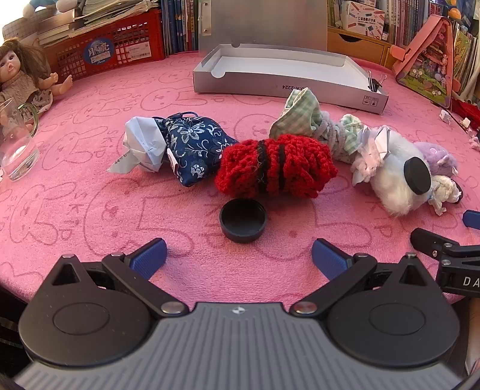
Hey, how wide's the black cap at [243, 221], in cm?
About 3.4cm.
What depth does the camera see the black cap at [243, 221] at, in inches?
The camera is 6.3in from the black cap at [243, 221].
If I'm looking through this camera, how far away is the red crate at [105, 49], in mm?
Somewhere near 435mm.
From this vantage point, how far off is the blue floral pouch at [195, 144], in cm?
17.8cm or so.
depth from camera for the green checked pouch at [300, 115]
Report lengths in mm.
Maybe 171mm.
